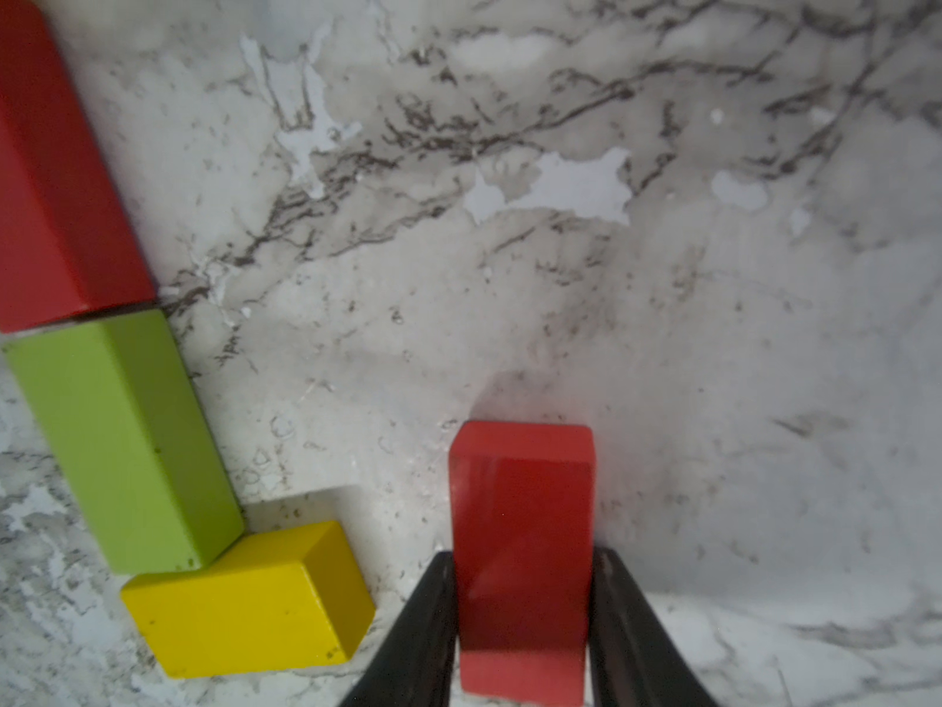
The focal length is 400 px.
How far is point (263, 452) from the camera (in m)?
0.104
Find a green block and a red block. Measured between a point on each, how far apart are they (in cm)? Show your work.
Green block: pixel (102, 374), depth ≈ 8.8 cm
Red block: pixel (521, 469), depth ≈ 7.7 cm
Difference in the image plane ≈ 9.5 cm
Depth difference = 8.8 - 7.7 = 1.1 cm
Distance = √(difference in the image plane² + depth difference²) = √(9.5² + 1.1²) = 9.6 cm
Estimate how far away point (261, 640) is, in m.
0.102
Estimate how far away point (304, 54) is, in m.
0.079
